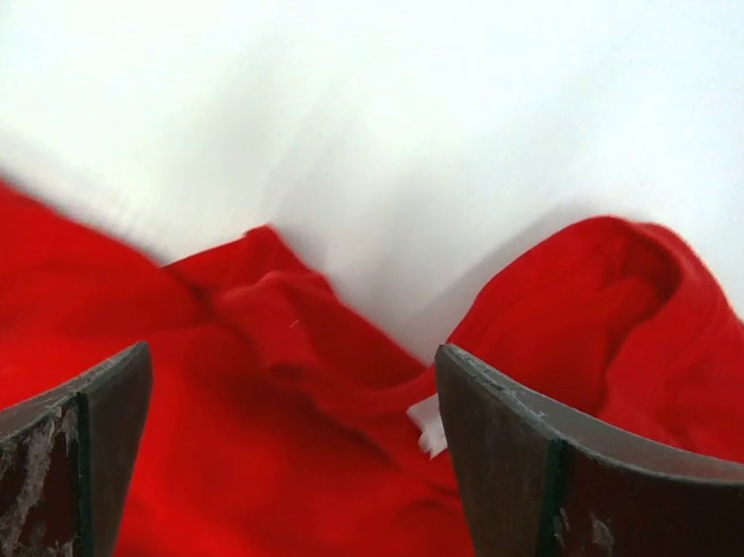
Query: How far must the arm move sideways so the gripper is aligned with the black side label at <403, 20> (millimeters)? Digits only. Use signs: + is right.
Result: Not in this picture.
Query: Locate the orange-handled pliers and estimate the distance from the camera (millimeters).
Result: Not visible.
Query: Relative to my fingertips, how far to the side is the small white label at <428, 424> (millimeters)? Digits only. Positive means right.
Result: 47
